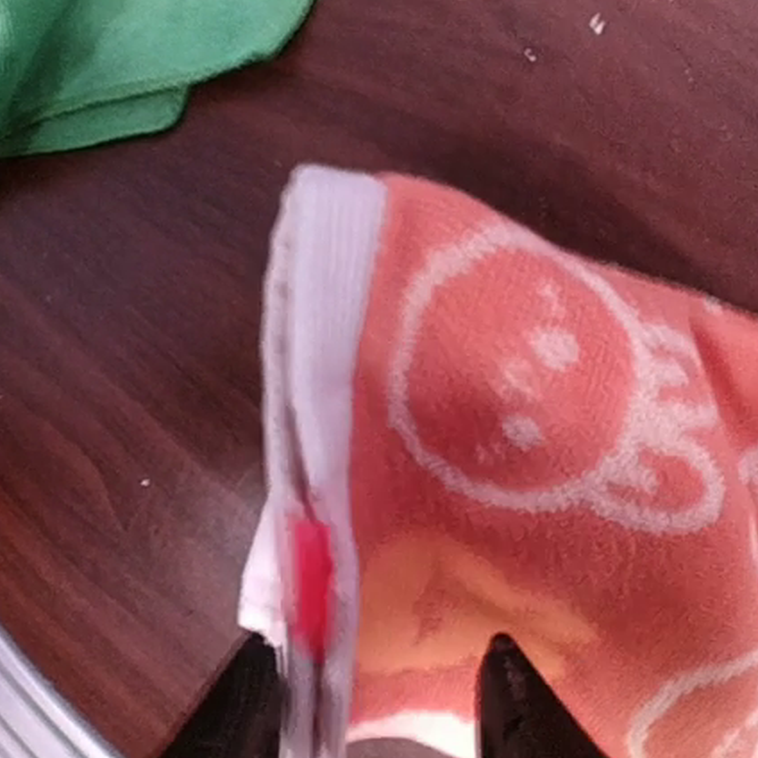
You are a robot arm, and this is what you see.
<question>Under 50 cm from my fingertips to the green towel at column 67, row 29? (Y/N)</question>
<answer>Y</answer>
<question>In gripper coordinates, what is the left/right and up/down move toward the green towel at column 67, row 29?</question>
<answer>11.4 cm left, 11.7 cm up</answer>
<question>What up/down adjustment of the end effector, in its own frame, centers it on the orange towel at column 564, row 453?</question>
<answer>2.4 cm up</answer>
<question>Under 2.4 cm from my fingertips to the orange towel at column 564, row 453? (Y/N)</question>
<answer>N</answer>
